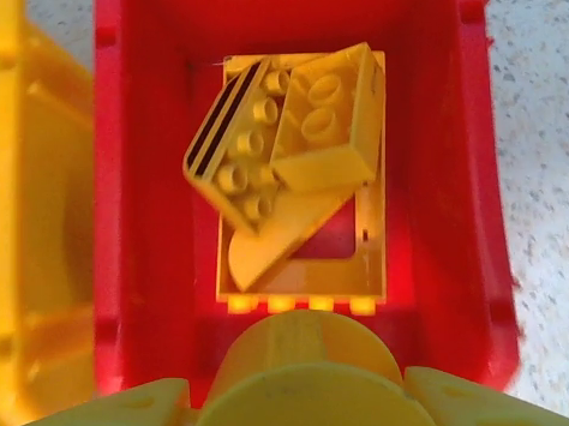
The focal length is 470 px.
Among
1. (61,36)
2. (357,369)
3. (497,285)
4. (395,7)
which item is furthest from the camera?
(61,36)

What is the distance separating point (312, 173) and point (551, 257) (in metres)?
0.123

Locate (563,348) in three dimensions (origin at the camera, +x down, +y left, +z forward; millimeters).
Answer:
(60, -122, 203)

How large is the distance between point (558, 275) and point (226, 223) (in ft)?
0.487

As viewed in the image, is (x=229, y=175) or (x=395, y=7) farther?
(x=395, y=7)

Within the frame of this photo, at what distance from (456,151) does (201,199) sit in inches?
4.43

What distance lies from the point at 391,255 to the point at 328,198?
0.048 m

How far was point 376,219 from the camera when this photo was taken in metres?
0.187

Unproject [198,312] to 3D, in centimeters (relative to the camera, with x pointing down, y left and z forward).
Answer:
(4.4, 3.8, 20.5)

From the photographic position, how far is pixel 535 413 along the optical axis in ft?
0.232

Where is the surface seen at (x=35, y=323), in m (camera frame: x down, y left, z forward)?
(0.034, 0.077, 0.144)

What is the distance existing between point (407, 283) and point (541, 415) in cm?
13.6

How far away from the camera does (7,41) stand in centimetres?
14.7

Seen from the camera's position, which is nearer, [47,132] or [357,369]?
[357,369]

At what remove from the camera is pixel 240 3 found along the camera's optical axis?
17.1cm

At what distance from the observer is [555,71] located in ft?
0.712

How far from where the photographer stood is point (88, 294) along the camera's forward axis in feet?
0.584

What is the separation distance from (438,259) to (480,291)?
1.40 inches

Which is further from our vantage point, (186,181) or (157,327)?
(186,181)

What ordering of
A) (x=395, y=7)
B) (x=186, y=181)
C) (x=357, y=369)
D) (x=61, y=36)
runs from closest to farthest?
1. (x=357, y=369)
2. (x=395, y=7)
3. (x=186, y=181)
4. (x=61, y=36)

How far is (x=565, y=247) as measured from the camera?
8.18 inches

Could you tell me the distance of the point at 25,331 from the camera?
0.140 meters

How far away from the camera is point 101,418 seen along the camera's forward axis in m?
0.071
